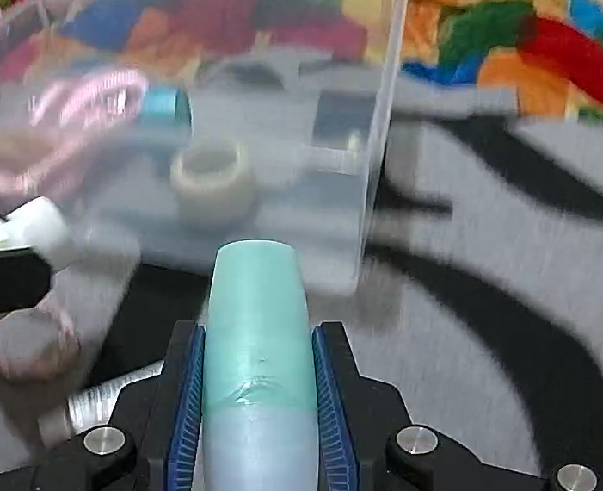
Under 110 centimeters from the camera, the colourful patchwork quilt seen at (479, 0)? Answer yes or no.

yes

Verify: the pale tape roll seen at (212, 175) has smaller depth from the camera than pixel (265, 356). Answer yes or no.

no

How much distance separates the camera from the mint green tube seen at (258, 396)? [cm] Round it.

about 10 centimeters

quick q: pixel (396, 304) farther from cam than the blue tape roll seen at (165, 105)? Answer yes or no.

no

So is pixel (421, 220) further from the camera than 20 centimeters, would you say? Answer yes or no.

yes

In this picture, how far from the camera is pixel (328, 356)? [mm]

about 107 millimeters

